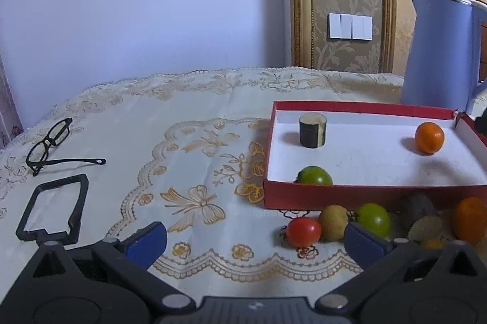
Could you tell me whether the dark cylinder would fit into a gap 3 in wide?
Yes
Which is more close to camera, the dark cylinder or the green fruit? Tell me briefly.
The green fruit is closer.
In terms of distance to the camera, which is greater: the red tray or the orange? Tell me briefly.
The orange, it's more distant.
